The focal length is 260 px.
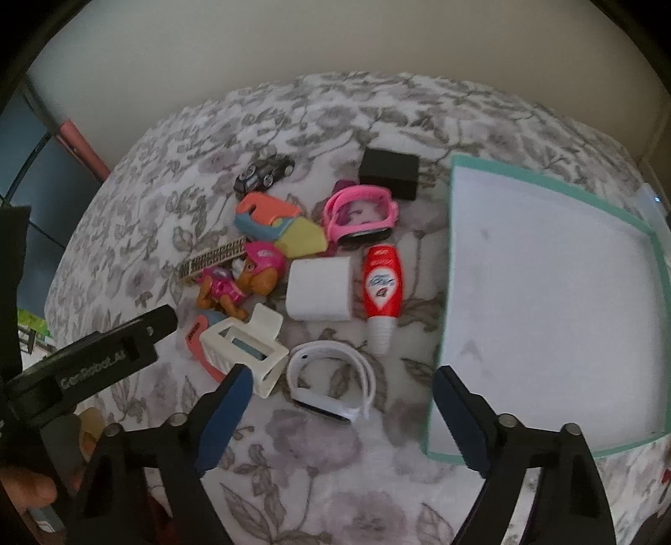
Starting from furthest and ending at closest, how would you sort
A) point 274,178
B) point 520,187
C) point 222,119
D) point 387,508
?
point 222,119 > point 274,178 > point 520,187 > point 387,508

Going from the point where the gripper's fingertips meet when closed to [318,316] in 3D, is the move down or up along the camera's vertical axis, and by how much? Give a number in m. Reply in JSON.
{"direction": "up", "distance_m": 0.022}

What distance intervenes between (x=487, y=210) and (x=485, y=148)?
0.333ft

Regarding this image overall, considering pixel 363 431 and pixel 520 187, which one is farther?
pixel 520 187

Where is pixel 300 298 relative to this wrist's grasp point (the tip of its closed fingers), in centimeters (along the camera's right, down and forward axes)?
(-2.7, -3.5, 4.0)

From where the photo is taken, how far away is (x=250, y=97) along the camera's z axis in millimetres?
389

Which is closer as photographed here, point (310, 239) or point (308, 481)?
point (308, 481)

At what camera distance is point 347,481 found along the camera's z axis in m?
0.14

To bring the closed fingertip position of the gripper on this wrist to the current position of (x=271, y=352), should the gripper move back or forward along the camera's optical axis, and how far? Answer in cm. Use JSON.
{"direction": "forward", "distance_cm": 2.9}

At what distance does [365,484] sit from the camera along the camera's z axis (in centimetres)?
13.8

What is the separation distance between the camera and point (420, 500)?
0.13m

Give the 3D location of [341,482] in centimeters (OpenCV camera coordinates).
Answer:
(0.1, 12.6, 14.2)

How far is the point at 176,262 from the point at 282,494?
0.817 feet

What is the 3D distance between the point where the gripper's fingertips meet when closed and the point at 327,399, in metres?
0.04

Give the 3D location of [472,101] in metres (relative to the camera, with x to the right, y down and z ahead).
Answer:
(0.195, -0.286, 0.262)

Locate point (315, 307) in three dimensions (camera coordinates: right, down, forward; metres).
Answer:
(-0.016, 0.008, 0.167)

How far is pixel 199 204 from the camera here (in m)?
0.27

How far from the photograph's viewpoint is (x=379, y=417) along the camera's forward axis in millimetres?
155

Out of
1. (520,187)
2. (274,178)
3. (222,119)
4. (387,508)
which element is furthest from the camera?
(222,119)

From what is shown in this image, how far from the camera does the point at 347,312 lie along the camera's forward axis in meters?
0.17

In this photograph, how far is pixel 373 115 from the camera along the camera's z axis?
0.27m

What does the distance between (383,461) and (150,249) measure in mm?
343

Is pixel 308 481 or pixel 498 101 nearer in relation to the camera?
pixel 308 481

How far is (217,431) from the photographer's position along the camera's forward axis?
7.2 cm

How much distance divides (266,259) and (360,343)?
0.09 m

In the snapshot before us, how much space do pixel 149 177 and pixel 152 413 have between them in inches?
16.72

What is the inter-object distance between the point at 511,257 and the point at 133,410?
1.266ft
